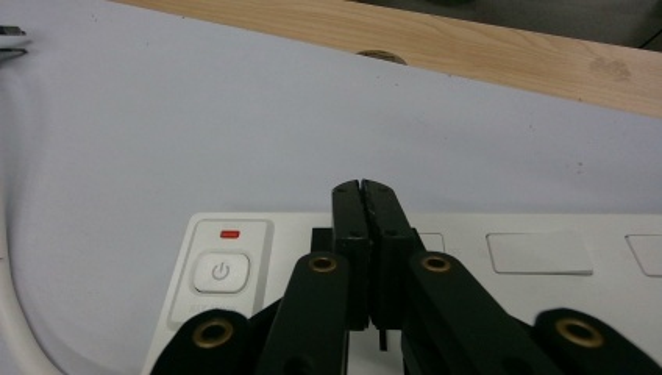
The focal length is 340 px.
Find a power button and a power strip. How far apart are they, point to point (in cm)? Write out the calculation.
Power button: at (220, 272), depth ≈ 11.0 cm
Power strip: at (547, 258), depth ≈ 10.7 cm
Offset across the image ≈ 10.5 cm
Depth offset = 11.0 - 10.7 = 0.3 cm
Straight-line distance = sqrt(offset across the image^2 + depth offset^2) = sqrt(10.5^2 + 0.3^2) = 10.5 cm
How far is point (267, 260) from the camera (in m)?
0.114
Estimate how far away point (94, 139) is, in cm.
18.9
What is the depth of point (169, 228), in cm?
15.2
